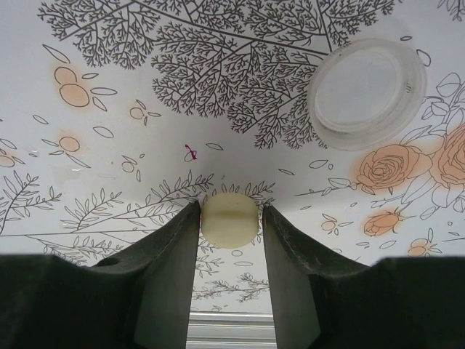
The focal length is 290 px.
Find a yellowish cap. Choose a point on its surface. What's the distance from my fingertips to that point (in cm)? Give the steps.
Where the fingertips would meet: at (230, 210), depth ≈ 14.9 cm
Yellowish cap: at (229, 218), depth ≈ 13.8 cm
Forward = object depth − fingertip depth = 13.8 − 14.9 = -1.1 cm
Right of the fingertips ≈ 0.0 cm
Down from the fingertips ≈ 0.3 cm
Distance = √(forward² + right² + down²) = √((-1.1)² + 0.0² + 0.3²) = 1.1 cm
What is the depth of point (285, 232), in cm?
10.3
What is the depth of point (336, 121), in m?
0.120
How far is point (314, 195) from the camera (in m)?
0.146
